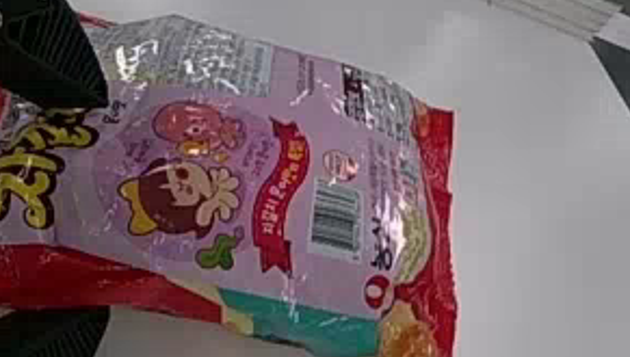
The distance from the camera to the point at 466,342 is 0.251m.
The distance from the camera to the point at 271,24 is 0.371m.
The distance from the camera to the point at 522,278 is 0.298m.
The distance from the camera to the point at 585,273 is 0.324m.
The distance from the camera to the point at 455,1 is 0.533m.
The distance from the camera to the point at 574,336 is 0.284m.
